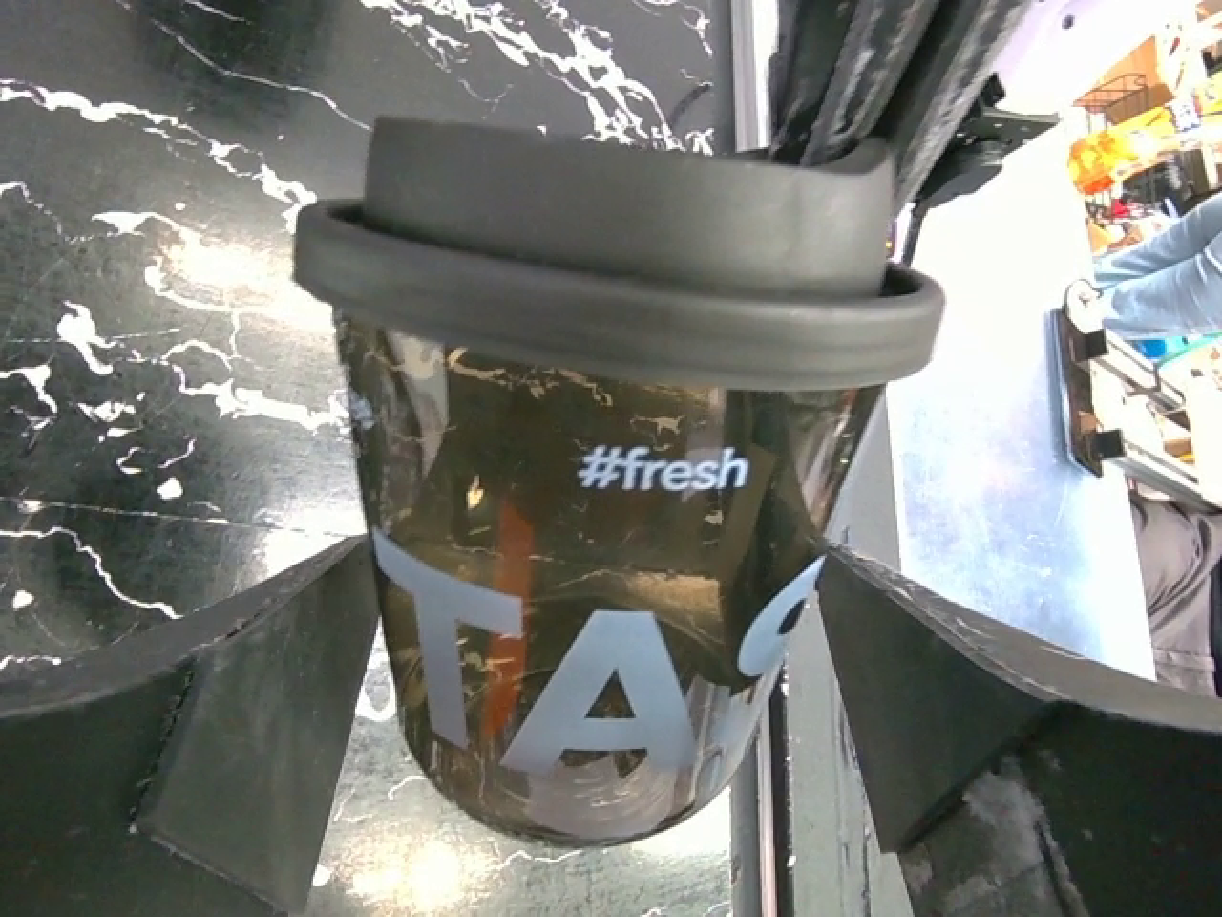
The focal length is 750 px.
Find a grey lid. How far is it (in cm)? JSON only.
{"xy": [604, 258], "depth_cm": 7.5}
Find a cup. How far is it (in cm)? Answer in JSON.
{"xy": [617, 354], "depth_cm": 7.1}
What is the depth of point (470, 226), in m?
0.077
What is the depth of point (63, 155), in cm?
23.7
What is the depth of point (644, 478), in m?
0.080
